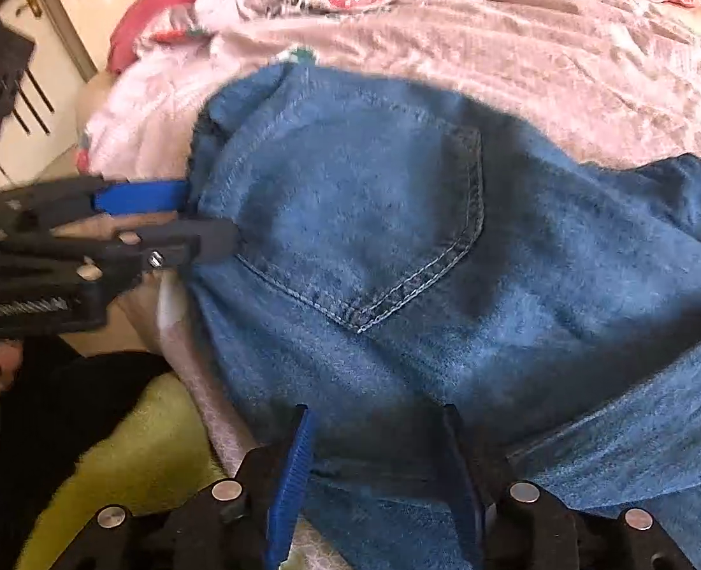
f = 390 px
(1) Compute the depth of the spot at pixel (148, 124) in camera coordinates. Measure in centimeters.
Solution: approximately 29.6 cm
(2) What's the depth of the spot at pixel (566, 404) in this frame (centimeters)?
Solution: approximately 9.6 cm
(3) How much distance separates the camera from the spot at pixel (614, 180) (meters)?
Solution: approximately 0.142 m
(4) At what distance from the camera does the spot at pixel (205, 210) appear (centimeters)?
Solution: approximately 15.8 cm
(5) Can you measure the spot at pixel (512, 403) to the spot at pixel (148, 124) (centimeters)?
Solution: approximately 34.7 cm
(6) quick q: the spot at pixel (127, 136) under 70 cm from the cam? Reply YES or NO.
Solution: YES
